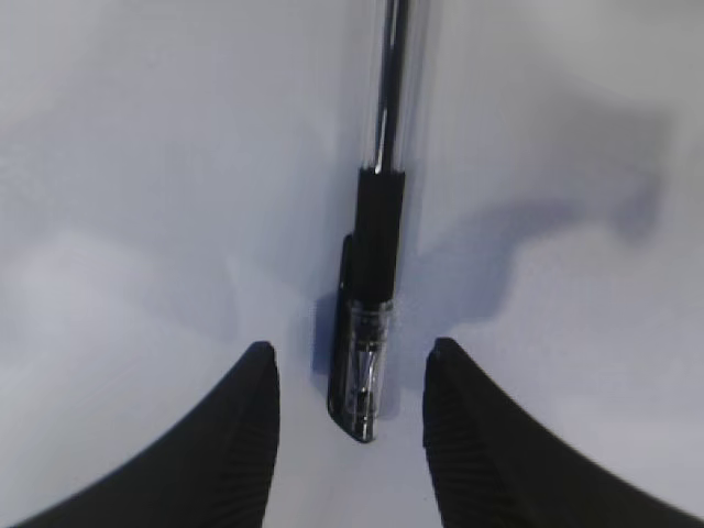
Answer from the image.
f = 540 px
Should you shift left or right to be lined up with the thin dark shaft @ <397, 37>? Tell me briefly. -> Easy: right.
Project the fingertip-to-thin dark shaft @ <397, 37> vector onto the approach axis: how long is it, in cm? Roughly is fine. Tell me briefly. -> 2 cm in the pointing direction.
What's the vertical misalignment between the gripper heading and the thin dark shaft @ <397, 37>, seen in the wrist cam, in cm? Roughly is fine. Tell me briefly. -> Jog 7 cm up.
